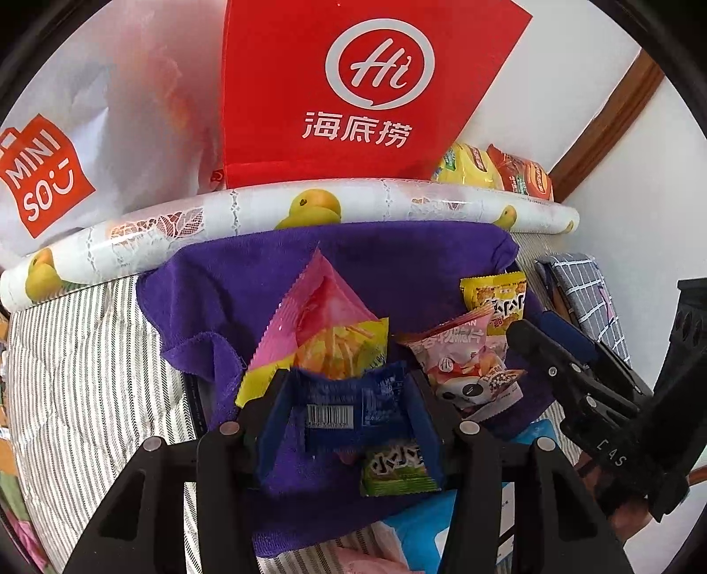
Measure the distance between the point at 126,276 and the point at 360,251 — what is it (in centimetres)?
21.3

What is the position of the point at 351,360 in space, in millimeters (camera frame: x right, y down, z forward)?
(2, 28, 141)

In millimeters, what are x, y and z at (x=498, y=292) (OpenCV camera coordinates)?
(136, -14, 218)

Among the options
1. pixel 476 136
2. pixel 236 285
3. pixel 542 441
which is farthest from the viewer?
pixel 476 136

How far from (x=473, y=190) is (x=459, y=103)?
102 mm

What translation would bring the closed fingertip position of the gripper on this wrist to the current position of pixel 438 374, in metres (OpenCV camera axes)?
(0.061, 0.010, 0.041)

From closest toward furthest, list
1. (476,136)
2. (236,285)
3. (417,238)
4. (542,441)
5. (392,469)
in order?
(542,441)
(392,469)
(236,285)
(417,238)
(476,136)

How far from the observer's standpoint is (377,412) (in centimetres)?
10.8

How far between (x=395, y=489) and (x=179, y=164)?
288mm

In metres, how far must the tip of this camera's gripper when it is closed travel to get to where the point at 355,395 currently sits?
0.021

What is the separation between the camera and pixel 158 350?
167 millimetres

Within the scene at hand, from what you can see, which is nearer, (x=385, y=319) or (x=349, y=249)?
(x=385, y=319)

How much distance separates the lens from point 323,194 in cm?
19.2

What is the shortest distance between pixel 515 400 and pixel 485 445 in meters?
0.175

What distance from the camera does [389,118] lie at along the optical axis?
189 millimetres

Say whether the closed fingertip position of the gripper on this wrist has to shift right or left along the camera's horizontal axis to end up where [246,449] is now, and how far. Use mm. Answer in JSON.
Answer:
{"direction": "left", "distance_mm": 29}

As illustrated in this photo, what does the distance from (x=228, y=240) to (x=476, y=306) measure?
0.719 feet

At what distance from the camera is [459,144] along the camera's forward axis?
1.012ft

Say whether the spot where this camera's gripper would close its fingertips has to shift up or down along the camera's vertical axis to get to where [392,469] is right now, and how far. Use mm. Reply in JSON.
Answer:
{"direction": "down", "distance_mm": 63}

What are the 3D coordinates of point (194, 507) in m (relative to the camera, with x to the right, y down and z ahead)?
(-0.107, 0.138, 0.127)

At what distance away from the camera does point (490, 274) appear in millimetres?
276

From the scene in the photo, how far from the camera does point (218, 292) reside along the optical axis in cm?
18.3

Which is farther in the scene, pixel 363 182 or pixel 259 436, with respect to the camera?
pixel 363 182

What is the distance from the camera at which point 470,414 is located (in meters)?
0.173

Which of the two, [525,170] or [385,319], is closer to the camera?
[385,319]

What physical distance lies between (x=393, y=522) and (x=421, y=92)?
30.3 cm

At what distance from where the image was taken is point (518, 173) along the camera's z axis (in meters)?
0.363
